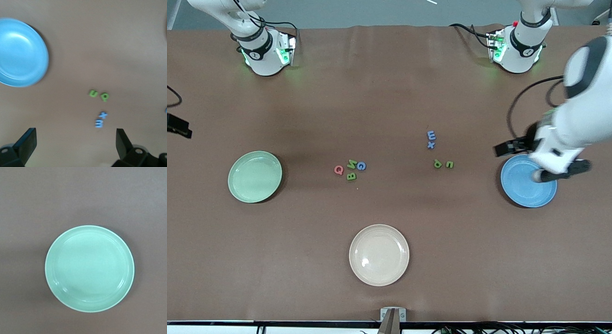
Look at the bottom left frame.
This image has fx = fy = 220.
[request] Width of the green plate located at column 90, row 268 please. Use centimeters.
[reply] 20.1 cm
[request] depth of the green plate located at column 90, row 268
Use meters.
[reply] 0.514 m
